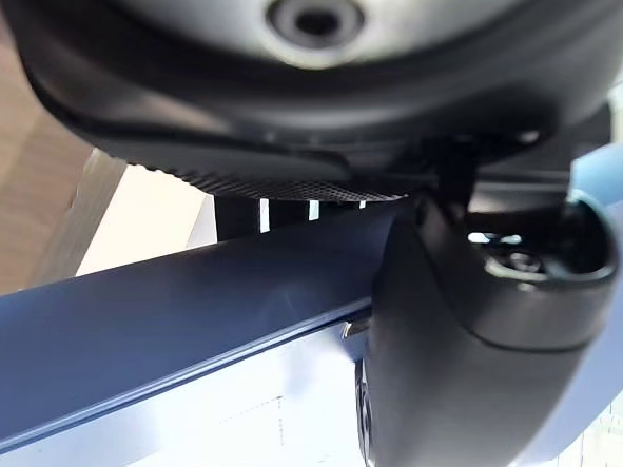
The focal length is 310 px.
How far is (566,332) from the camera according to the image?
0.044 metres

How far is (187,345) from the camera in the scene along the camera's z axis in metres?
0.077

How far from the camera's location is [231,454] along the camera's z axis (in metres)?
0.097

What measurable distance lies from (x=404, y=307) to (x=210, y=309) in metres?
0.050

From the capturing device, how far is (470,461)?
0.059 meters

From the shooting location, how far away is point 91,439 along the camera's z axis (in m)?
0.072

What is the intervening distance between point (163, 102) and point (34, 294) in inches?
3.05

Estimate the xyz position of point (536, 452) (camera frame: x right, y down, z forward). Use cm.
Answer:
(11.8, 11.5, 15.2)

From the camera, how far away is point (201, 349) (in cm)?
7.6

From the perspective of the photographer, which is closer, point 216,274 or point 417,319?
point 417,319

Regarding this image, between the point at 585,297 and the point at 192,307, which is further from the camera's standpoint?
the point at 192,307

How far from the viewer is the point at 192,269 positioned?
0.090 m

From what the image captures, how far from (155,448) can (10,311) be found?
5.5 centimetres

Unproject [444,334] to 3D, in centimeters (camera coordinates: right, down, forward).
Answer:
(2.3, 1.8, 5.3)

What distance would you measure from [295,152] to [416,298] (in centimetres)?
3.5

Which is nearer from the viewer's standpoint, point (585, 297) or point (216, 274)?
point (585, 297)

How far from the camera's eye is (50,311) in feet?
0.277

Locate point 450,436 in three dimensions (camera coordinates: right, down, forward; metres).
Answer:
(0.027, 0.040, 0.058)

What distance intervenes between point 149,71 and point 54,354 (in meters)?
0.073

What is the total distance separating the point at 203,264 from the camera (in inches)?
3.60
